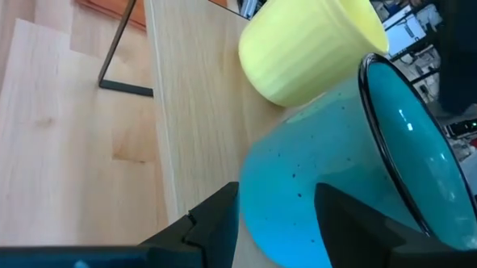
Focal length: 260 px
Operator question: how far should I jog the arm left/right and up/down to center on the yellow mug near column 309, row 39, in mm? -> The alignment correction needed for the yellow mug near column 309, row 39 in the gripper's frame is 25 mm to the right and 64 mm up.
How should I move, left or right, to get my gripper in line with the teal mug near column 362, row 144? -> With the gripper as reference, the teal mug near column 362, row 144 sits to the right.
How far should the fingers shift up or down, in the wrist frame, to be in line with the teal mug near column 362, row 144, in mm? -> In tool coordinates, the vertical delta from the gripper's pointing axis to the teal mug near column 362, row 144 is 25 mm up.
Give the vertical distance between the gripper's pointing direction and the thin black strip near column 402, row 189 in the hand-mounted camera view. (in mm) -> In the end effector frame, the vertical misalignment between the approach axis and the thin black strip near column 402, row 189 is 13 mm up.
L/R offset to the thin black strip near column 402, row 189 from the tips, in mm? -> The arm's lateral step to align the jaws with the thin black strip near column 402, row 189 is 39 mm to the right.
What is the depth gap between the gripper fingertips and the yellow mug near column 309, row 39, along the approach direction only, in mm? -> Counting only the direction the gripper points, the yellow mug near column 309, row 39 is ahead of the jaw tips by 89 mm.
